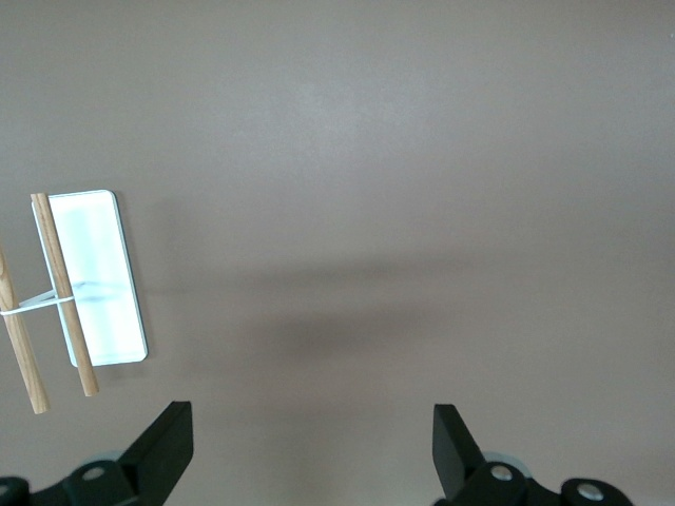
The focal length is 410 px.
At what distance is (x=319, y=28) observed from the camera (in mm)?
498

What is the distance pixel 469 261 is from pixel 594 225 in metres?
0.174

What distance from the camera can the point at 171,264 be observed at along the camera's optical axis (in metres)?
0.553

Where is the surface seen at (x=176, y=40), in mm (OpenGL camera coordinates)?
(-202, 267, -499)

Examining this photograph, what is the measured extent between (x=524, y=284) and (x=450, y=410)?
18.60 inches

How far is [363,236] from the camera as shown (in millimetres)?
547

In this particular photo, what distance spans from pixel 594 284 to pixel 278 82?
50.2 centimetres

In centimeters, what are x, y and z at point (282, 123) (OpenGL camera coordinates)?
(-7.5, 17.0, -51.9)

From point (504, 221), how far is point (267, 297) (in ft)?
1.105

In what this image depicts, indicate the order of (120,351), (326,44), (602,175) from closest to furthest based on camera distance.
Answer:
(326,44) < (602,175) < (120,351)

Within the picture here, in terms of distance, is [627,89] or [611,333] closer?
[627,89]

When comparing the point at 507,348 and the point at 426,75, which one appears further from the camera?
the point at 507,348

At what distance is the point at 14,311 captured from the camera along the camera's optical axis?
1.395 ft

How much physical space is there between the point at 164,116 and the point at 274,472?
0.531m

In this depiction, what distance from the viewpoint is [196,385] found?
1.929ft

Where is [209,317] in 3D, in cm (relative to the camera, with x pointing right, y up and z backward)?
(-18.3, -8.4, -56.8)

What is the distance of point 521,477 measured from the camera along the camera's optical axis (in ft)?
0.340

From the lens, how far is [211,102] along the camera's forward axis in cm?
51.3

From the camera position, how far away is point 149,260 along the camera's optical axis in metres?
0.552

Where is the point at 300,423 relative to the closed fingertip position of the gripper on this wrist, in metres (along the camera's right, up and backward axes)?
(-0.050, -0.182, -0.437)

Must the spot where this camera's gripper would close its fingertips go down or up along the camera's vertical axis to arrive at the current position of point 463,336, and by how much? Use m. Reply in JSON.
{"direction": "down", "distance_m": 0.050}

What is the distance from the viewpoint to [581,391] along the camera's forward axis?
1.949 ft

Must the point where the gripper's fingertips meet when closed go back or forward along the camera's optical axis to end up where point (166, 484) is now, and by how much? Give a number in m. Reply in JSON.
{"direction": "back", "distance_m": 0.035}

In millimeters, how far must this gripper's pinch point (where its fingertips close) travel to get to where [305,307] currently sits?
404

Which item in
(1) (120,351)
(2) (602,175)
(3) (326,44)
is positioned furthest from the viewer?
(1) (120,351)

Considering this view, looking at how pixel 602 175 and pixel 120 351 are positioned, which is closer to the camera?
pixel 602 175

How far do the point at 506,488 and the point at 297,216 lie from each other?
0.467 meters
